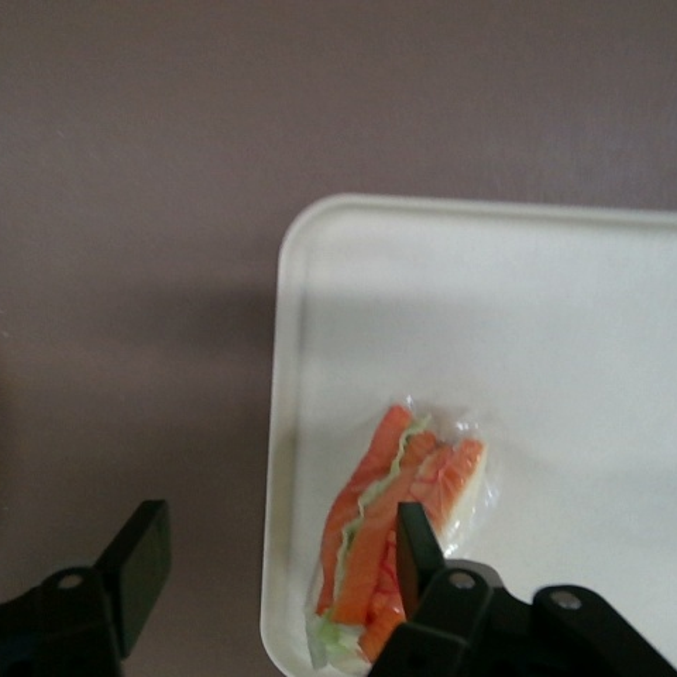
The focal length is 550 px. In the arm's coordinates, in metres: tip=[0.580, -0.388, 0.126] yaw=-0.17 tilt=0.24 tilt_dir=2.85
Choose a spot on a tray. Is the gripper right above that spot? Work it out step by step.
Tray: pixel (605, 339)
Spot straight below the gripper: (358, 415)
Gap right in the image: about 0.115 m
Gap up in the image: about 0.041 m
Image right, in the arm's axes = (cos(yaw), sin(yaw)) = (cos(-0.17), sin(-0.17)) = (0.986, -0.169)
Image up, in the arm's axes = (-sin(yaw), cos(yaw)) = (0.169, 0.986)
Move = gap right * image right + gap up * image up = 0.115 * (0.986, -0.169) + 0.041 * (0.169, 0.986) = (0.120, 0.021) m
Target = tip + move = (0.580, -0.388) + (0.120, 0.021) = (0.700, -0.367) m
Length of the move = sqrt(0.120^2 + 0.021^2) = 0.122 m
Lined up (within 0.02 m)? 0.122 >= 0.02, so no
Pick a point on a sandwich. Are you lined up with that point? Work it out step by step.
Sandwich: pixel (371, 542)
Spot straight below the gripper: (358, 415)
Gap right in the image: about 0.019 m
Gap up in the image: about -0.027 m
Image right, in the arm's axes = (cos(yaw), sin(yaw)) = (cos(-0.17), sin(-0.17)) = (0.986, -0.169)
Image up, in the arm's axes = (-sin(yaw), cos(yaw)) = (0.169, 0.986)
Move = gap right * image right + gap up * image up = 0.019 * (0.986, -0.169) + (-0.027) * (0.169, 0.986) = (0.014, -0.030) m
Target = tip + move = (0.580, -0.388) + (0.014, -0.030) = (0.594, -0.418) m
Length of the move = sqrt(0.014^2 + (-0.030)^2) = 0.033 m
Lined up (within 0.02 m)? 0.033 >= 0.02, so no
